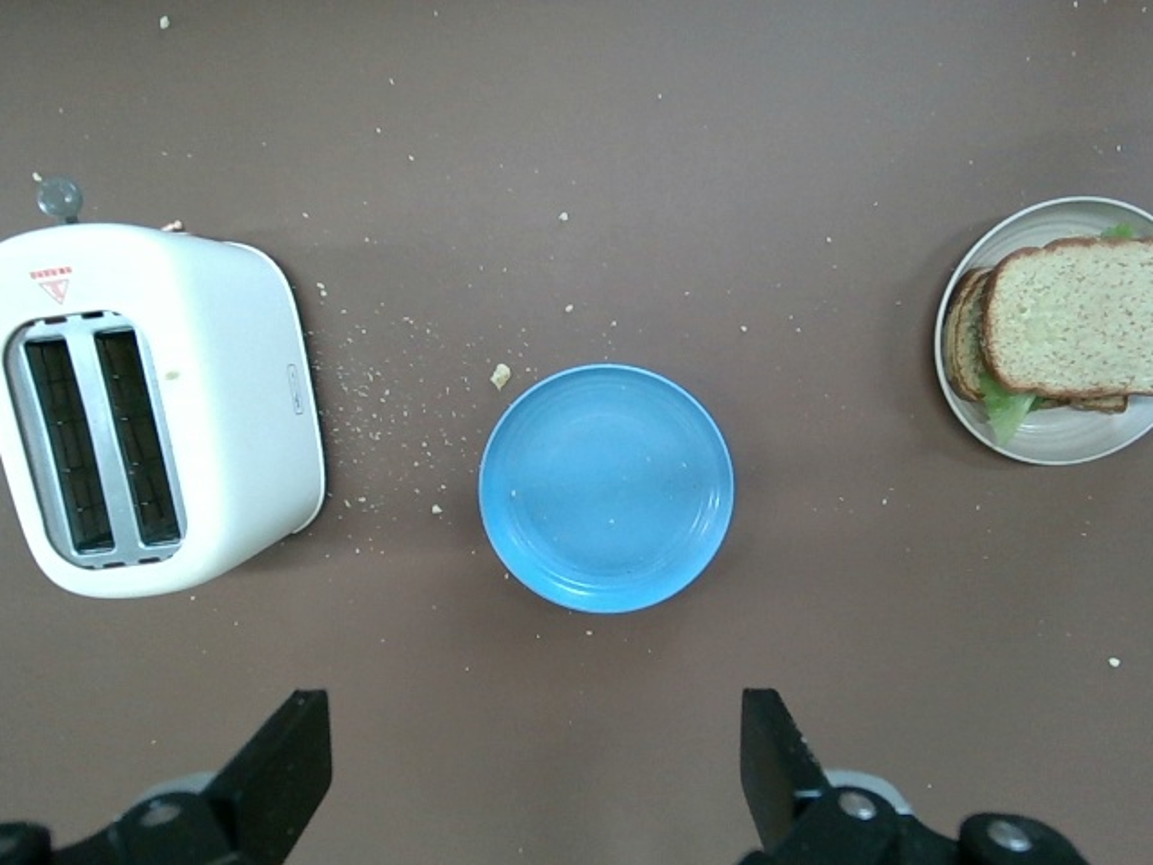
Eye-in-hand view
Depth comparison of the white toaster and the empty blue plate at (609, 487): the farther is the empty blue plate.
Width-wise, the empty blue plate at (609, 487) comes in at one hundred ninety-eight millimetres.
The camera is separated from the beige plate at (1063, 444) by five hundred thirty-eight millimetres.
